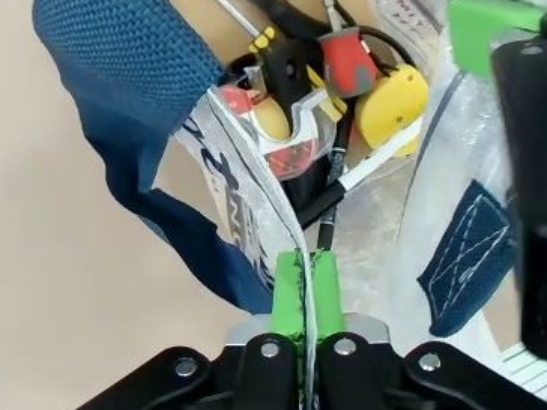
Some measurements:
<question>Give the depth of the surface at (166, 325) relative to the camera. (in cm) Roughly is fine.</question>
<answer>about 42 cm</answer>
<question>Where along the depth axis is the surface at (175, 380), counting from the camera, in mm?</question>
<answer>about 108 mm</answer>
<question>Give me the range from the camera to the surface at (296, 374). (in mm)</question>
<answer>about 108 mm</answer>
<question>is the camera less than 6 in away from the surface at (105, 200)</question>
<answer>no</answer>
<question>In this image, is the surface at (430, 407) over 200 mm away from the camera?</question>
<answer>no</answer>
